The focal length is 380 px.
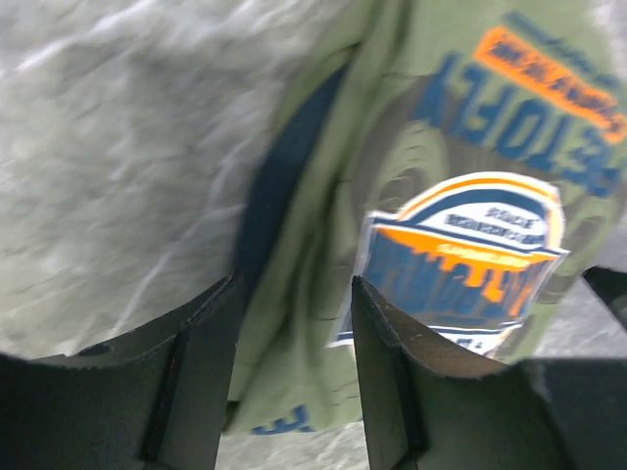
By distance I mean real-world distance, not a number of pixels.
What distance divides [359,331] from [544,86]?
13.4 centimetres

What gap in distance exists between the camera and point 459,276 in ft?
0.659

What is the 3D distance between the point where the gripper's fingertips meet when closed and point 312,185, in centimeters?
3.9

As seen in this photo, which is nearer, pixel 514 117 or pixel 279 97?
pixel 279 97

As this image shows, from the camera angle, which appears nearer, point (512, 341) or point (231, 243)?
point (231, 243)

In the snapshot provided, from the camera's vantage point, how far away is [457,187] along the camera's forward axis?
0.175 metres

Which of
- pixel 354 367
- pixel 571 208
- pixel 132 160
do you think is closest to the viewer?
pixel 132 160

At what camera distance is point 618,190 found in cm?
23.8

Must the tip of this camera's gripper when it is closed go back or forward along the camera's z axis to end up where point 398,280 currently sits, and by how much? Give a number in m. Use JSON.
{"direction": "forward", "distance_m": 0.033}

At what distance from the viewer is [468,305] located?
8.40 inches

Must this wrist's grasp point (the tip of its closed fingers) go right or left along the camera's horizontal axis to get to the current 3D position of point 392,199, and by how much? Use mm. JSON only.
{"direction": "right", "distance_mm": 40}

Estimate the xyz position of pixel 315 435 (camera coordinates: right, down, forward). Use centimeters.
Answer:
(0.3, 13.1, 25.3)

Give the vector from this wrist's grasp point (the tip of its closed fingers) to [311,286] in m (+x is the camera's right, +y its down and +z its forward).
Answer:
(0.005, 0.003, 0.014)

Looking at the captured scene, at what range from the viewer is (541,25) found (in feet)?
0.479

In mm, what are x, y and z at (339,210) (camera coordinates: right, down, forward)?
(11, -11, 154)

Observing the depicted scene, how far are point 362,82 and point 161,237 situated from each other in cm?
9.6

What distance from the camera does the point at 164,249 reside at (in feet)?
0.490

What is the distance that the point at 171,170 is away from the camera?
13.8 centimetres

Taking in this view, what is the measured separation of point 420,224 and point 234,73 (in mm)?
101

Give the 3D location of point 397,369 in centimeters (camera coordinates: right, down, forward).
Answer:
(1.5, 2.4, 6.9)

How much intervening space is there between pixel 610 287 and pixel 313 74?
28.5cm

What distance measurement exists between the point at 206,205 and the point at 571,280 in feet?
0.888

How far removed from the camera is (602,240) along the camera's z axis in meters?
0.264

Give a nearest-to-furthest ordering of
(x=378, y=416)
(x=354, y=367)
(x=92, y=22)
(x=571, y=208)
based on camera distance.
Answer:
(x=378, y=416)
(x=92, y=22)
(x=354, y=367)
(x=571, y=208)

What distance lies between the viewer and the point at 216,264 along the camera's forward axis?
163 millimetres

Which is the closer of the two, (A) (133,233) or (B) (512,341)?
(A) (133,233)
